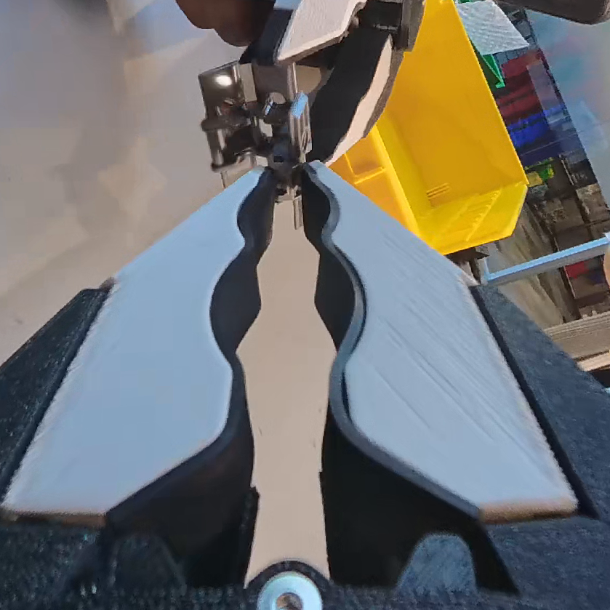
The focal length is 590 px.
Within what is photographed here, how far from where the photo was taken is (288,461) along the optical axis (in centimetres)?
27.1

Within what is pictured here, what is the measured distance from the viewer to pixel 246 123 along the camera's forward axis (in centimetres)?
14.4

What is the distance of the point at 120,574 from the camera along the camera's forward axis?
0.06 meters

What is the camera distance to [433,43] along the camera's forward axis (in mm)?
586

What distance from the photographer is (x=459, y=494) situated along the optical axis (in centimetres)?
6.9

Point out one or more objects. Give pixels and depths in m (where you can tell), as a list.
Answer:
- chain (248, 116)
- yellow bin (444, 150): 0.618 m

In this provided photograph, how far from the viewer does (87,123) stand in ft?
0.71
